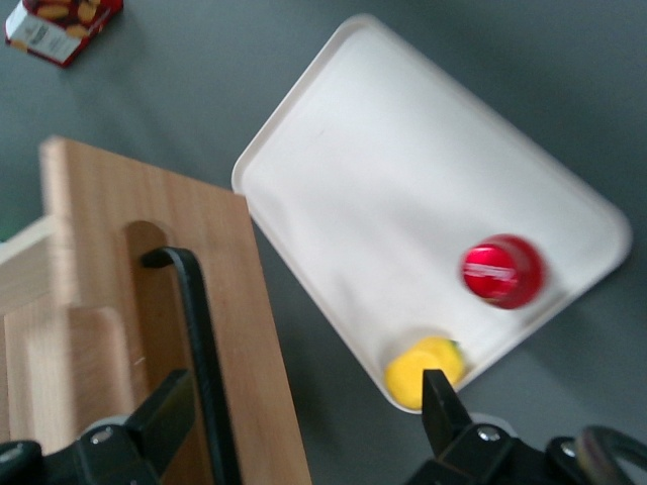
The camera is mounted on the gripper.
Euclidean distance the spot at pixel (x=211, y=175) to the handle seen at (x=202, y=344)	43 centimeters
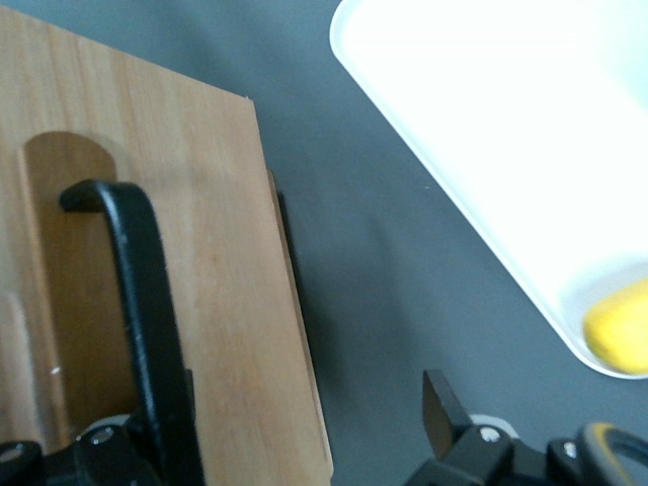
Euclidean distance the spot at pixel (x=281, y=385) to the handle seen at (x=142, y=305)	13 centimeters
